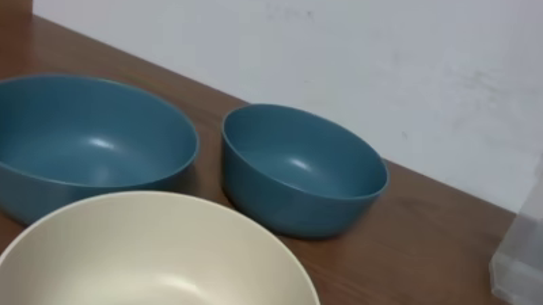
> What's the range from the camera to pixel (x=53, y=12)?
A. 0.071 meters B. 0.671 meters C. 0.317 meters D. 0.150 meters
B
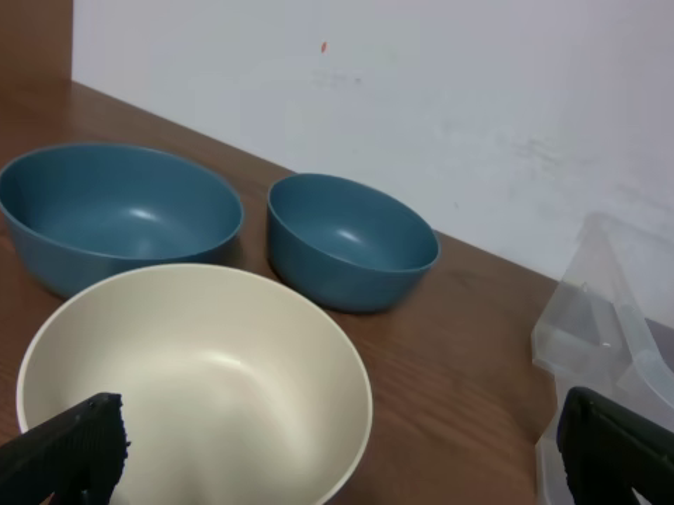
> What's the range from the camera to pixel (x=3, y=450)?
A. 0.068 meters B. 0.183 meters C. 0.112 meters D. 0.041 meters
A
